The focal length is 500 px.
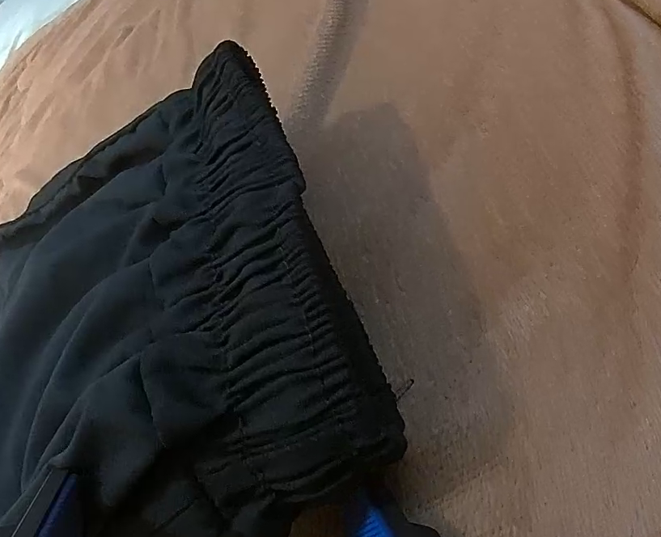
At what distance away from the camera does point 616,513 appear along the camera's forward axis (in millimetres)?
74

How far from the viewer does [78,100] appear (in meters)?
0.328

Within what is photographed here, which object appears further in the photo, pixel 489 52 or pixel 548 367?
pixel 489 52

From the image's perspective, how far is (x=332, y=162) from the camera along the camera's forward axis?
157mm

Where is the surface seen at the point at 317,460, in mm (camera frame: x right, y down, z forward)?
(-2, 35, 91)

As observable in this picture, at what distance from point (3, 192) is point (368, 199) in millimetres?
340

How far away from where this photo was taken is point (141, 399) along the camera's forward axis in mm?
102

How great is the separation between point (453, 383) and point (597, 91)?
84mm

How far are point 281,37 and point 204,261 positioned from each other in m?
0.132

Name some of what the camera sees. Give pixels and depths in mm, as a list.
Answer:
- gathered elastic waistband (282, 289): 110 mm

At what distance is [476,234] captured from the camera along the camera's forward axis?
11.9 cm

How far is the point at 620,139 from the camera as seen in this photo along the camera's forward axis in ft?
0.348

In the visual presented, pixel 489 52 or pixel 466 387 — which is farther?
pixel 489 52

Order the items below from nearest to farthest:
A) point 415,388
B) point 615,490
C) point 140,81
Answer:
point 615,490 → point 415,388 → point 140,81

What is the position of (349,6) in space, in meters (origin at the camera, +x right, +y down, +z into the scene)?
(0.013, -0.107, 0.190)

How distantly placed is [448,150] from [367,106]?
3.7cm

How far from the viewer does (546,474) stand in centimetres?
8.5

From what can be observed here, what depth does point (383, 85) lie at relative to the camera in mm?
160
